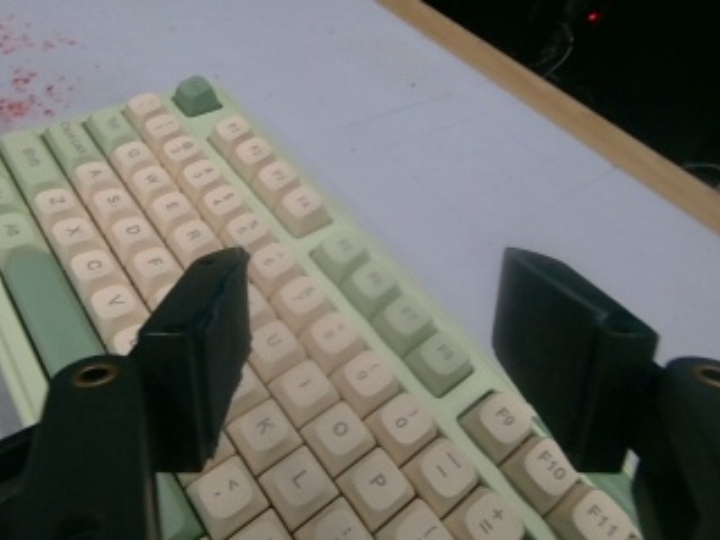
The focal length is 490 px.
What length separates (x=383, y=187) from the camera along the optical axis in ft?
0.94

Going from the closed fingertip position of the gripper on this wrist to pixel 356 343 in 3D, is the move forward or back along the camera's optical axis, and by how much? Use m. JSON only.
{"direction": "forward", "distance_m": 0.058}

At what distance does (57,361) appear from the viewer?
0.487 feet

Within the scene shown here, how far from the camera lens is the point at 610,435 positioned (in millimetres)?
79

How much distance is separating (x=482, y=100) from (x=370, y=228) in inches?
7.23

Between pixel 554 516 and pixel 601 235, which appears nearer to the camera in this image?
pixel 554 516

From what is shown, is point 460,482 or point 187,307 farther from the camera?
point 460,482

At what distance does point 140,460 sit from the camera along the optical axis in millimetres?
52

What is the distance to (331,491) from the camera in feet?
0.47

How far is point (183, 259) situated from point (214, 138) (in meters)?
0.07

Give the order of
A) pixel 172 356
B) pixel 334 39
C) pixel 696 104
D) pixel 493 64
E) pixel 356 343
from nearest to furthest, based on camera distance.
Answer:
1. pixel 172 356
2. pixel 356 343
3. pixel 334 39
4. pixel 493 64
5. pixel 696 104

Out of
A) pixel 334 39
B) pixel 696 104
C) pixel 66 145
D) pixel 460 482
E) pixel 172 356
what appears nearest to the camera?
pixel 172 356

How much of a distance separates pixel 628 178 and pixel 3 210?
0.37 meters

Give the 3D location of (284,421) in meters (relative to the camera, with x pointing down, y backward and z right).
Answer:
(0.047, -0.152, -0.024)

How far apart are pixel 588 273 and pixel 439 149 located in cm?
11.9

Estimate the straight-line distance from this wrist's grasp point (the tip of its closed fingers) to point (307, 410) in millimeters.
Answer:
61

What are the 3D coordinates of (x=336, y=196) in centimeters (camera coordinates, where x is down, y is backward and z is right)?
(-4.1, -27.2, -1.3)

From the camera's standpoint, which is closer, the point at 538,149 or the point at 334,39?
the point at 538,149

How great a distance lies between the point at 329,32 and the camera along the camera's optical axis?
1.304 ft

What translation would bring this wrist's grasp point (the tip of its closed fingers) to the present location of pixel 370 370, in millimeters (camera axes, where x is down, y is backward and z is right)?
(27, -52, 0)

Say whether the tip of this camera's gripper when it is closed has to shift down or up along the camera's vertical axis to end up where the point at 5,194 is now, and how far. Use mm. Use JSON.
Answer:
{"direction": "up", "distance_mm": 36}

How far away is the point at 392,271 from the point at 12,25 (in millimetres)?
311

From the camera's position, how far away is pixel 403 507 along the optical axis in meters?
0.14

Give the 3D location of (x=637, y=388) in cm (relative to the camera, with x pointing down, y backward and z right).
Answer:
(1.8, -7.7, 4.2)

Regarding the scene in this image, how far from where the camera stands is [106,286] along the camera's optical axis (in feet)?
0.56

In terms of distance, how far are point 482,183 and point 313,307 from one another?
0.577ft

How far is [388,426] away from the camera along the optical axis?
0.507 feet
